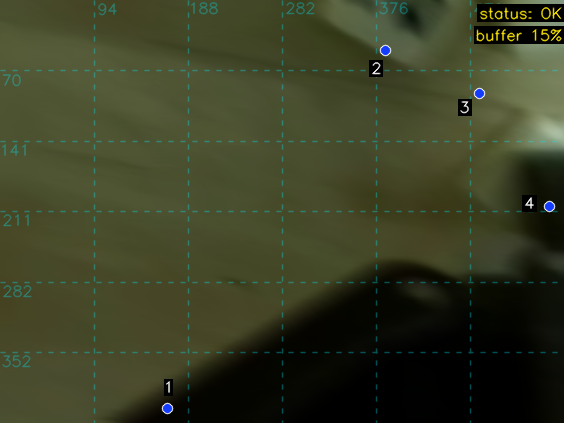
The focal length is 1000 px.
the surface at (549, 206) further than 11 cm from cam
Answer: yep
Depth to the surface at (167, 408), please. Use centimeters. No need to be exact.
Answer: 10
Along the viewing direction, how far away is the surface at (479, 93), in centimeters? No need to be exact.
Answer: 16
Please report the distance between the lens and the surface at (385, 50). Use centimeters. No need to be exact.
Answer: 16
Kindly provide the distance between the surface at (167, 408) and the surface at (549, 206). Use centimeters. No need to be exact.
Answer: 7
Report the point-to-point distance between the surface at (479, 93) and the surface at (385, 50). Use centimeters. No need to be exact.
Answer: 2
